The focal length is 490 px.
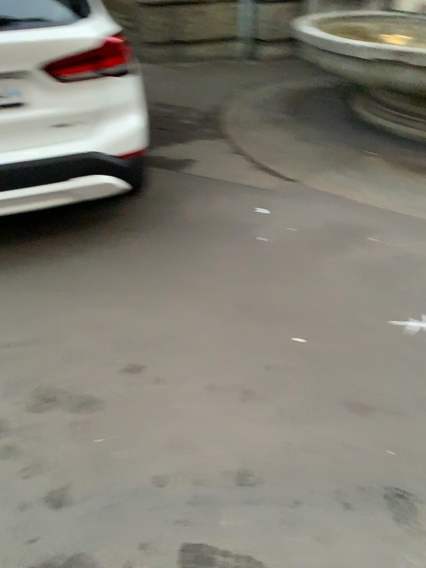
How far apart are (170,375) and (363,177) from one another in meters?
2.30

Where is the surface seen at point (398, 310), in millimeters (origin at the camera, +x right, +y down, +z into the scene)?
(832, 119, 2200)

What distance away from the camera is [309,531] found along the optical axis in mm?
1378

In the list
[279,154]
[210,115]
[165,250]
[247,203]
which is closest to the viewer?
[165,250]

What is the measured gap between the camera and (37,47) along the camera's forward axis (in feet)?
7.19

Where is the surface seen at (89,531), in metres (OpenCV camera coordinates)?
(-0.35, 0.69, 1.38)

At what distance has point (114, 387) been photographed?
1.84 metres

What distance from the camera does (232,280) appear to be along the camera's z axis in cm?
244

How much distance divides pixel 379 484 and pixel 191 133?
3.64 meters

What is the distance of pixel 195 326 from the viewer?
84.2 inches

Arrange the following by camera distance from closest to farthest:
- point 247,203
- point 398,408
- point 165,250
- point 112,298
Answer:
point 398,408 < point 112,298 < point 165,250 < point 247,203

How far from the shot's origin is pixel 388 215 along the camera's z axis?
301 centimetres

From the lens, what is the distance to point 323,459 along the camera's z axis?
1.57 metres

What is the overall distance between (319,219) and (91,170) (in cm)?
137

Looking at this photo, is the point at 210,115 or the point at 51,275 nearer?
the point at 51,275

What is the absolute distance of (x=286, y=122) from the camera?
4636mm

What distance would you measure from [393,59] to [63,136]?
232cm

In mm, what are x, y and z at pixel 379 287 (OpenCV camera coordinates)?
(803, 15, 2361)

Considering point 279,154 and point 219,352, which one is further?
point 279,154

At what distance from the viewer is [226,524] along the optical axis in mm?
1395

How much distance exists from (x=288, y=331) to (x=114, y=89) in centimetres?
153

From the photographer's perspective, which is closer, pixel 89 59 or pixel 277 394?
pixel 277 394

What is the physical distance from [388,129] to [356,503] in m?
3.53
